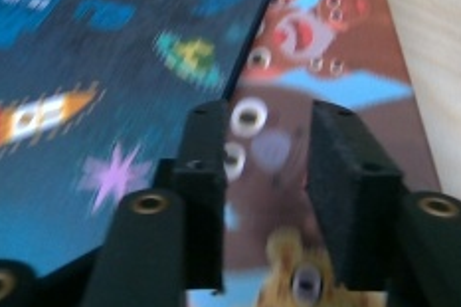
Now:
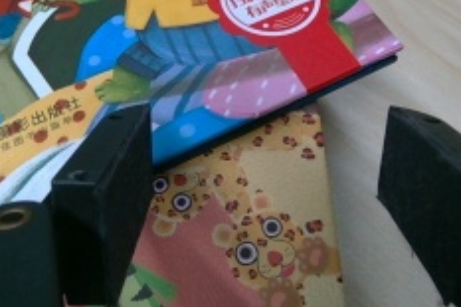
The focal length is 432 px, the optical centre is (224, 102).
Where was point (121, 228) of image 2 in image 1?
on the gripper
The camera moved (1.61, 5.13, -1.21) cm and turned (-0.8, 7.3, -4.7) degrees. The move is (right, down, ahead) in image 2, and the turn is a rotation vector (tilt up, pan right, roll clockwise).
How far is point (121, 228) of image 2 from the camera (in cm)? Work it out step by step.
Match in image 1: it moves with the camera, so can't triangulate
Depth by eye ≈ 7.3 cm
